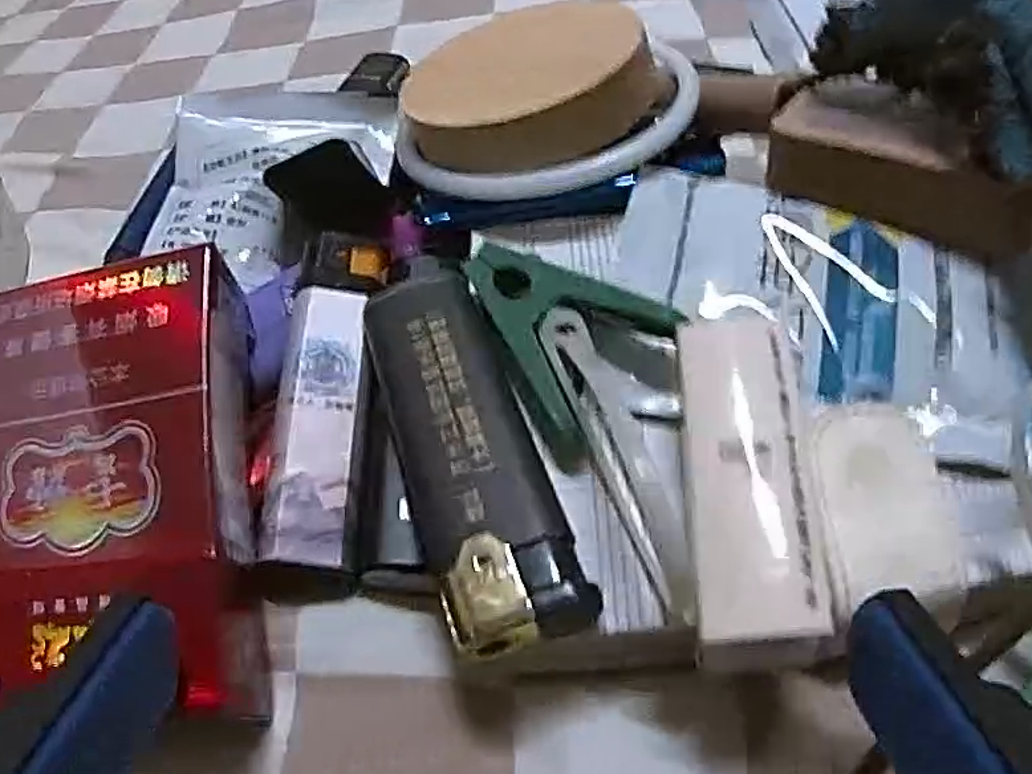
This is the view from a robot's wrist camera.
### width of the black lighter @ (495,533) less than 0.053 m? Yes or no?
Yes.

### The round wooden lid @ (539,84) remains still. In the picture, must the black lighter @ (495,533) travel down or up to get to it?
Up.

